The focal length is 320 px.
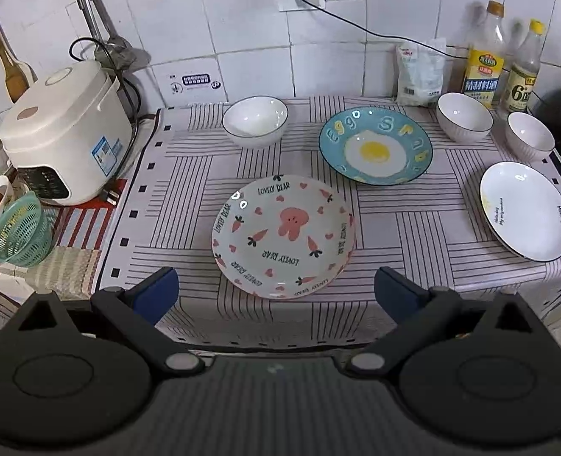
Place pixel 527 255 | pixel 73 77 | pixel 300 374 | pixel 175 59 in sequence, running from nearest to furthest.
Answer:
pixel 300 374
pixel 527 255
pixel 73 77
pixel 175 59

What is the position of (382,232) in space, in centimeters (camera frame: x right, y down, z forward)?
(15.3, 0.9, 46.2)

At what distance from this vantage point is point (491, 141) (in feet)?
1.793

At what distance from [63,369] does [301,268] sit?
393mm

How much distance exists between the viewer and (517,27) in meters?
0.406

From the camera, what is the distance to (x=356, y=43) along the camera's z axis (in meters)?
0.524

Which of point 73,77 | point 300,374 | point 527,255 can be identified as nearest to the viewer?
point 300,374

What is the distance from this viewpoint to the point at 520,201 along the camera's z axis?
0.456m

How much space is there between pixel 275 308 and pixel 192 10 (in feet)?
1.772

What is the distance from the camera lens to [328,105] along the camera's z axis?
0.632 meters

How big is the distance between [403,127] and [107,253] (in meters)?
0.567

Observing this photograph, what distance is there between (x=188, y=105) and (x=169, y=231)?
1.119ft

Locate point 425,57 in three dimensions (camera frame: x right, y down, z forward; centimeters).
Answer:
(28.6, -32.1, 50.4)

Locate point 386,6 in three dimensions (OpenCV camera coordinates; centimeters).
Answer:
(19.6, -39.1, 44.8)

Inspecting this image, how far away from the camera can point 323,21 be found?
1.617 feet

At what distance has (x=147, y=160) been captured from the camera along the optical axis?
58.6cm

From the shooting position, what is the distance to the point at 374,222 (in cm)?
47.2

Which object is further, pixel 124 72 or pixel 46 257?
pixel 124 72

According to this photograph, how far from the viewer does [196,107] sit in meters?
0.667

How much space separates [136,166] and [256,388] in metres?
0.614

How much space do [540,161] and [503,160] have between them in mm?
105

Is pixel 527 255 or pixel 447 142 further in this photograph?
pixel 447 142
